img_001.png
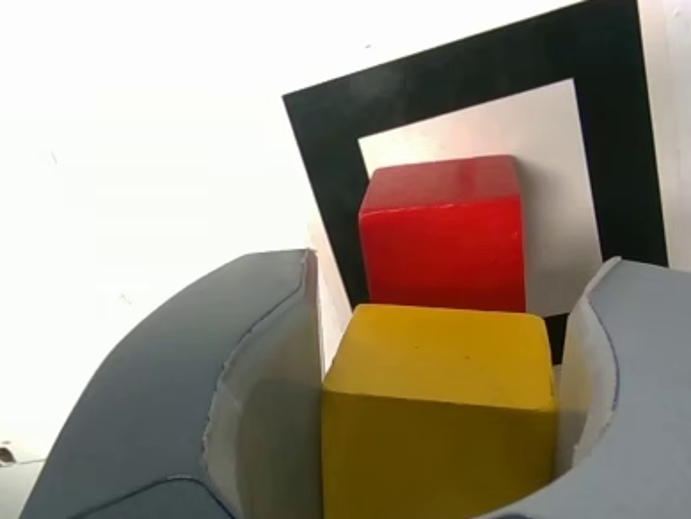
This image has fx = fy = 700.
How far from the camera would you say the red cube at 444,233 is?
177mm

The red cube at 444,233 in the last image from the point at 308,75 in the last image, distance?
65mm

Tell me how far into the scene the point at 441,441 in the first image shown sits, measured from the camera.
117mm

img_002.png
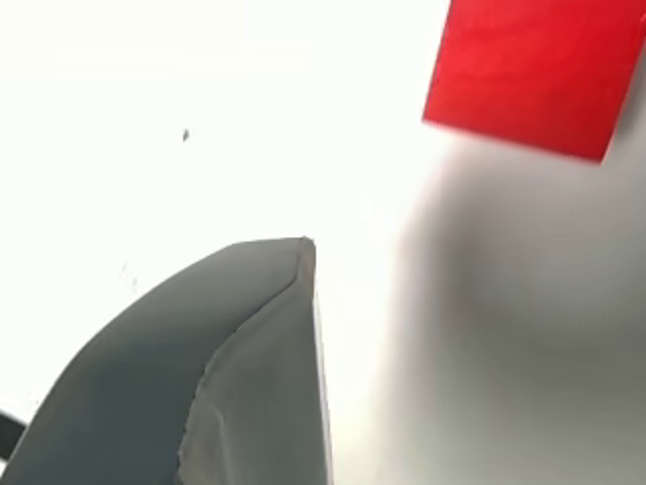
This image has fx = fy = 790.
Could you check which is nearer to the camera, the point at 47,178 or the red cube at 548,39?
the red cube at 548,39

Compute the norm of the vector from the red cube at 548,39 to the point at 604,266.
76mm

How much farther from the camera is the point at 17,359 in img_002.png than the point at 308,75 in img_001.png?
50mm

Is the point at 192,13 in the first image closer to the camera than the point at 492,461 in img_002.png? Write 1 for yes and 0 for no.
1

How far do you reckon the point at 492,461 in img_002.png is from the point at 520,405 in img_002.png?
22mm

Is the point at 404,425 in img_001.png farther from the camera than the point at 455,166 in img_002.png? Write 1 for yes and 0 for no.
0

